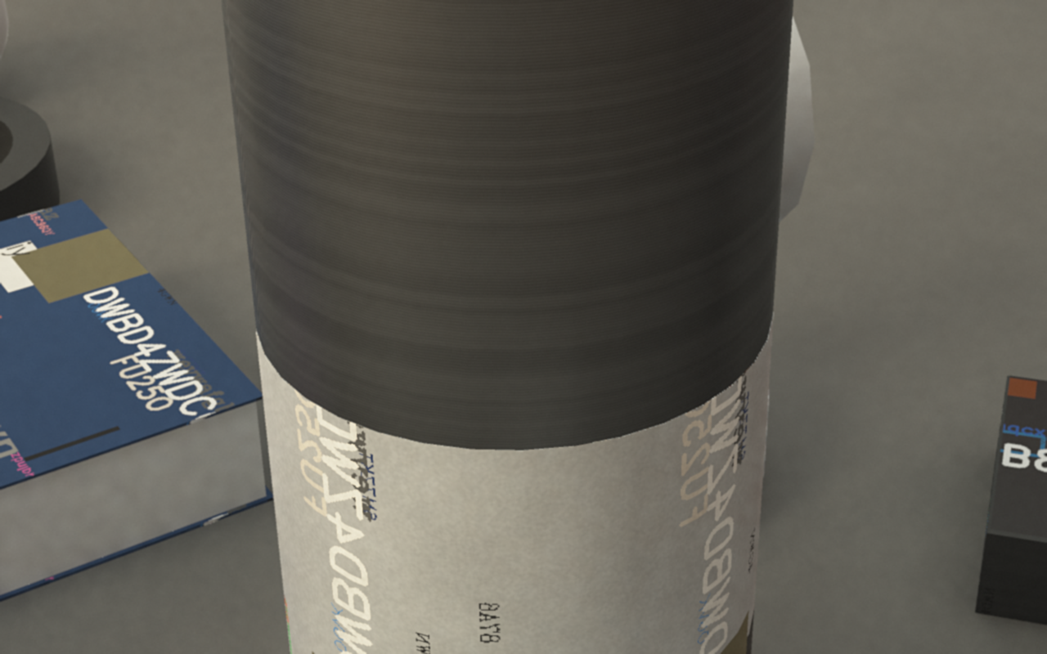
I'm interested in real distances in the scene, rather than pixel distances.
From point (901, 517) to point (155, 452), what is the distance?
204mm

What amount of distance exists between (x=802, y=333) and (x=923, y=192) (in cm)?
10.8

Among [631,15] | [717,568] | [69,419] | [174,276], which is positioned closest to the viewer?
[631,15]

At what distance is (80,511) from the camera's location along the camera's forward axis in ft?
1.634

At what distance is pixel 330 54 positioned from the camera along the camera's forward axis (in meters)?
0.259

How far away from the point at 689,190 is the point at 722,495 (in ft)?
0.202

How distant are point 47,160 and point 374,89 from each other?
1.419 ft

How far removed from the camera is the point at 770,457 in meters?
0.545

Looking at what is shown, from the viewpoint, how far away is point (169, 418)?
50.4 cm

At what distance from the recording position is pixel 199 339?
537mm

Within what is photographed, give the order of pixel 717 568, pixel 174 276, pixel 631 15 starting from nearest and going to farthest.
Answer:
pixel 631 15, pixel 717 568, pixel 174 276

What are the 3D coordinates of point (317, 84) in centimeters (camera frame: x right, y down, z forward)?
(-2.9, -3.4, 26.3)

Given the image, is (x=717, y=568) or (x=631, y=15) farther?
(x=717, y=568)

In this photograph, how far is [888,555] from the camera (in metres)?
0.506

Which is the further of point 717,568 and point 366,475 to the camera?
point 717,568

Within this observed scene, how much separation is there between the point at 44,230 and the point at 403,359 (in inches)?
13.37

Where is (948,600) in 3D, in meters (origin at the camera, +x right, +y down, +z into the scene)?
(0.110, 0.071, 0.490)

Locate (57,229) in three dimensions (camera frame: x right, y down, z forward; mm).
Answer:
(-146, -31, 592)

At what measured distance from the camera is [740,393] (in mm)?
304

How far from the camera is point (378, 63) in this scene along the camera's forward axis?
0.256 metres

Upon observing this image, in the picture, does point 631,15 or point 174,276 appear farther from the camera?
point 174,276

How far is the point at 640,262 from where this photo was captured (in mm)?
273

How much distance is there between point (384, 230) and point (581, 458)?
0.158ft
